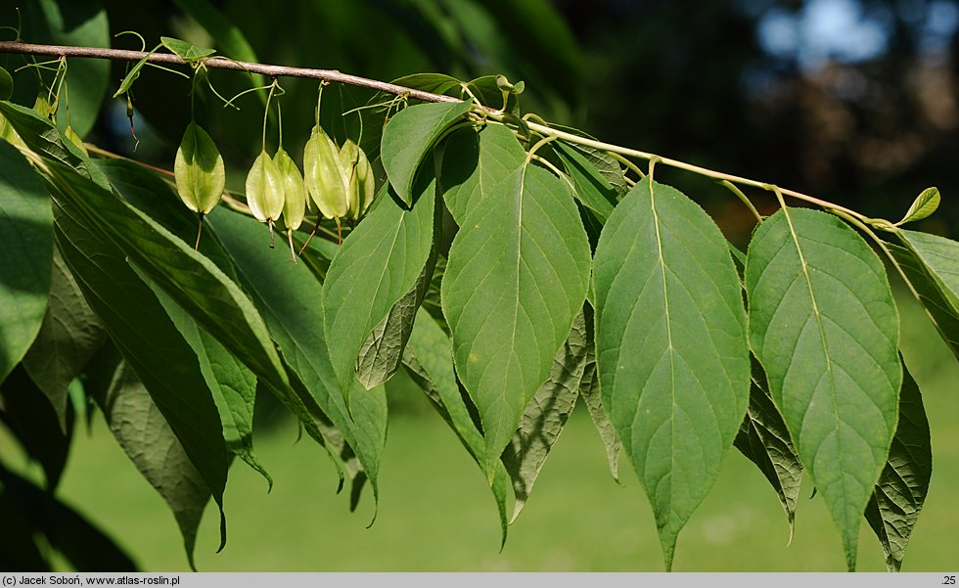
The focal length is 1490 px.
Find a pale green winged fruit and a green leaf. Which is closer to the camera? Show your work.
Pale green winged fruit: at (291, 195), depth: about 52.9 cm
Green leaf: at (669, 348), depth: about 45.5 cm
Compare the depths: 45.5 < 52.9
Closer: green leaf
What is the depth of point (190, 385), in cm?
49.8
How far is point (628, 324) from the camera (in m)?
0.459
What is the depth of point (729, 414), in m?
0.446
